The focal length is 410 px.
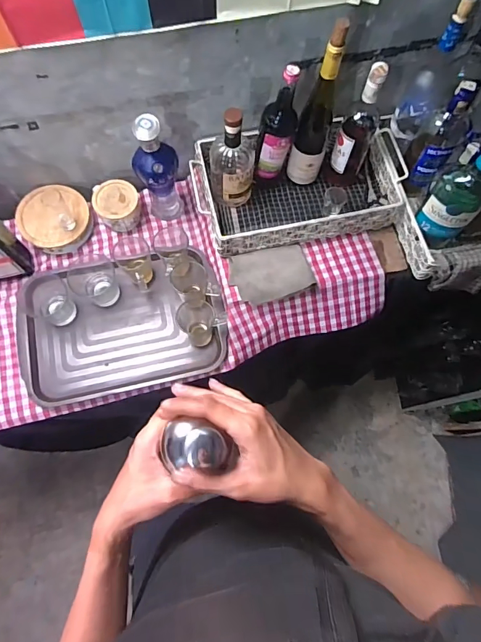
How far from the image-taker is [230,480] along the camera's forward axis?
1.217ft

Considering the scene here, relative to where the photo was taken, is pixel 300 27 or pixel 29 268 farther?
pixel 29 268

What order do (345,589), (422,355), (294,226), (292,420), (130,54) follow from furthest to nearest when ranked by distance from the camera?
(292,420), (422,355), (294,226), (130,54), (345,589)

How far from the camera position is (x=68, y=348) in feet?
2.83

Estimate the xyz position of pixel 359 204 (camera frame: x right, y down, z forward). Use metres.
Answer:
(0.273, -0.268, 0.928)

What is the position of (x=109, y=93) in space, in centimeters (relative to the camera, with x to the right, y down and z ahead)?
(-23.8, -41.3, 73.6)

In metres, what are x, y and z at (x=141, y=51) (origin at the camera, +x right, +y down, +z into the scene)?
(-0.164, -0.446, 0.672)

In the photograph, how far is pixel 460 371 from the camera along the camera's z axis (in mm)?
1122

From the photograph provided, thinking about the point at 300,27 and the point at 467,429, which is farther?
the point at 467,429

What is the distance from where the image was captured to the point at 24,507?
136.9cm

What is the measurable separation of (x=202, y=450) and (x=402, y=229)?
72.1cm

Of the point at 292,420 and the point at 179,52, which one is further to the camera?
the point at 292,420

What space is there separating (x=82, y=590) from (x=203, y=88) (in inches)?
31.68

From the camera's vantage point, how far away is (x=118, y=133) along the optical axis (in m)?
0.82

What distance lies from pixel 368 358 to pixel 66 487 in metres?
1.15

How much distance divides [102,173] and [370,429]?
1214 mm

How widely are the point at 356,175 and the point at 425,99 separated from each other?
0.20 meters

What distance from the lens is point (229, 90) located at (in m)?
0.79

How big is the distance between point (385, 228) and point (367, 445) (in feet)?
2.76

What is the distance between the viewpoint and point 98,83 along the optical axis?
717 millimetres

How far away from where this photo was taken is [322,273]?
87.3 centimetres

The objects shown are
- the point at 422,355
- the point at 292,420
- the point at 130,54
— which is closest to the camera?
the point at 130,54

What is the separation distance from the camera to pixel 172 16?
2.089 feet
